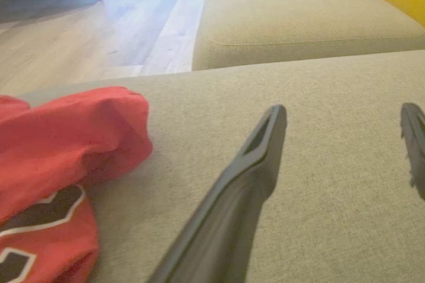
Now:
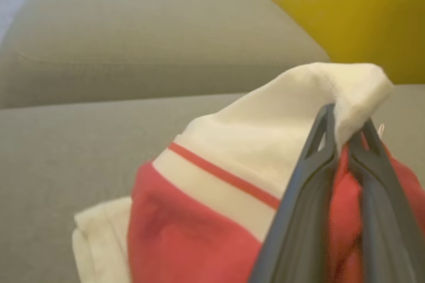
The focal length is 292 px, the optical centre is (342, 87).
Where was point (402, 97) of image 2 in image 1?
out of view
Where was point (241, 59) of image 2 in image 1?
[353, 34]
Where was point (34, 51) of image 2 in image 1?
[222, 39]
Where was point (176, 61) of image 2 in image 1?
[308, 39]
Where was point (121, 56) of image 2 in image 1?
[273, 38]
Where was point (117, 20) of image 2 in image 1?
[266, 15]
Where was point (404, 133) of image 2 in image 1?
out of view
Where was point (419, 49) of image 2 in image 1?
out of view
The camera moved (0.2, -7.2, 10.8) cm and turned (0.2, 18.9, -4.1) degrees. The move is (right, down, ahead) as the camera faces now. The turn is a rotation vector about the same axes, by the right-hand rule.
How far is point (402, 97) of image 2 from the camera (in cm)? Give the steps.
Match in image 1: out of view, so can't triangulate
Depth by eye ≈ 50.1 cm
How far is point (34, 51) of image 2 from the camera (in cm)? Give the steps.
Match in image 1: (222, 39)
Lens distortion: too large to triangulate
Depth by eye ≈ 37.4 cm
